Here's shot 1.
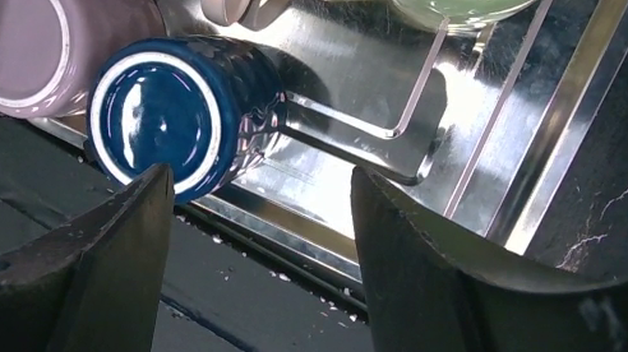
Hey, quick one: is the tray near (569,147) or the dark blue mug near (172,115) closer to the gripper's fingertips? The dark blue mug.
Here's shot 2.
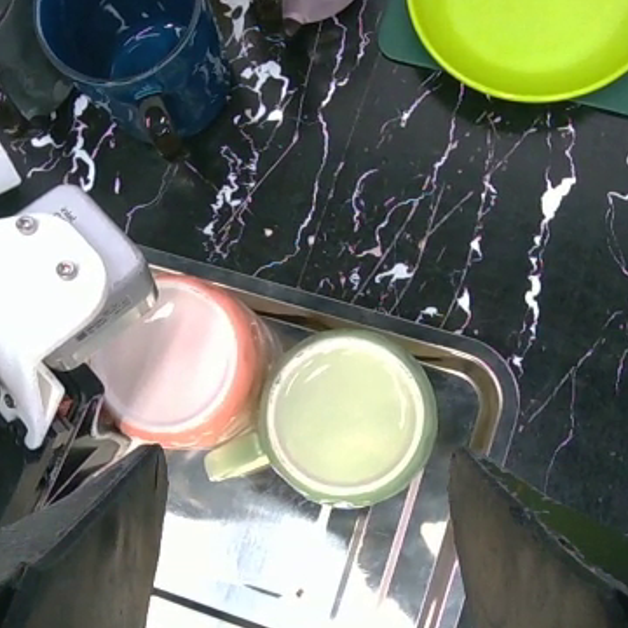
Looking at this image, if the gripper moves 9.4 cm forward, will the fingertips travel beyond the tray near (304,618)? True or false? True.
